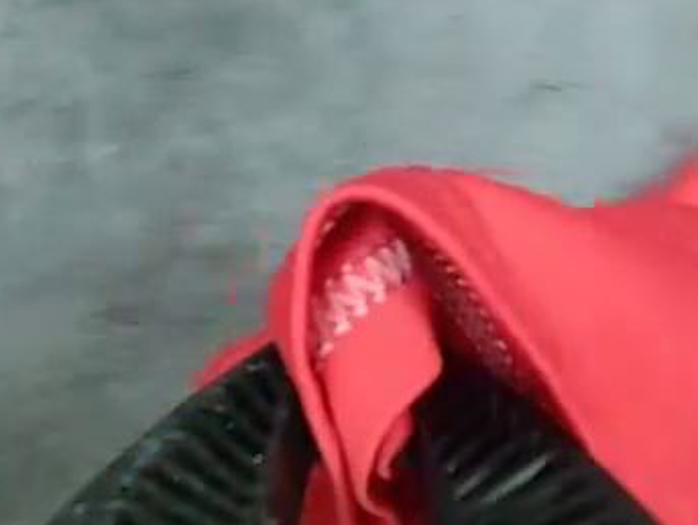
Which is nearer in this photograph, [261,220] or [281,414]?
[281,414]

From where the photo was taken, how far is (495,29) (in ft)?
0.650

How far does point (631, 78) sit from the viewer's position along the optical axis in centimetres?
20.3

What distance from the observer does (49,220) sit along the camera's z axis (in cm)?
21.2

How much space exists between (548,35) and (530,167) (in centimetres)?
3.0

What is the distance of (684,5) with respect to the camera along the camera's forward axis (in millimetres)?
198

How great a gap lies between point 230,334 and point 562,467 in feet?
0.437

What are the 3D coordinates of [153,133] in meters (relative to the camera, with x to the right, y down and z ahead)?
(-0.043, -0.028, 0.205)

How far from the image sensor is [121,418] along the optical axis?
23.1 centimetres

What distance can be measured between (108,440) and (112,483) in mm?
139

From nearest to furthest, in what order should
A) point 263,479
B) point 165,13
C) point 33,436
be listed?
point 263,479
point 165,13
point 33,436

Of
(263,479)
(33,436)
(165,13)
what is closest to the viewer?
(263,479)

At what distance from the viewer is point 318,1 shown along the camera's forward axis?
0.641ft

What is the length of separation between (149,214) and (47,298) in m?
0.031

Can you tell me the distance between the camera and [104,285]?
0.716ft

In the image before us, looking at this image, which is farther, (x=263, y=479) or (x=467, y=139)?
(x=467, y=139)

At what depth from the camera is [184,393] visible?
0.229 m

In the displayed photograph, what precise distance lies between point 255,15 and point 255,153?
3.0 centimetres

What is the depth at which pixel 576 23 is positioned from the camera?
19.9 centimetres

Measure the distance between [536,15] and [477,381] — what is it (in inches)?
4.22

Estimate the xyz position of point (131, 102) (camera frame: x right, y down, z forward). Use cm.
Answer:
(-4.7, -3.5, 20.3)

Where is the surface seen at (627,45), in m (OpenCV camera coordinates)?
(0.062, -0.048, 0.201)

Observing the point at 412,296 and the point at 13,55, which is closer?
the point at 412,296
